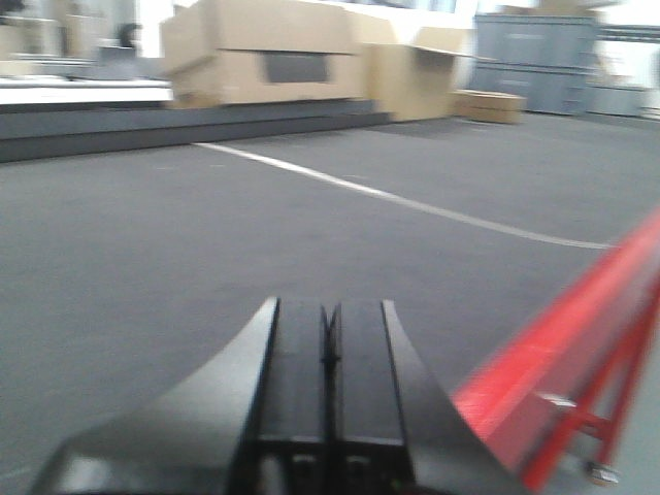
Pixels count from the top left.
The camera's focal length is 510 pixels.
> Estimate the camera's range to the point at x=403, y=245. Roughly is fine.
The range from the camera to the point at x=403, y=245 is 24 inches.
> Estimate the camera's range to the point at x=130, y=241. Roughly is fine.
The range from the camera to the point at x=130, y=241 is 22 inches.
> Estimate the camera's range to the point at x=249, y=106. Roughly is fine.
The range from the camera to the point at x=249, y=106 is 46 inches.
> Estimate the camera's range to the point at x=221, y=455. Roughly is fine.
The range from the camera to the point at x=221, y=455 is 3 inches.
> Estimate the camera's range to the point at x=351, y=427. Roughly is fine.
The range from the camera to the point at x=351, y=427 is 3 inches.
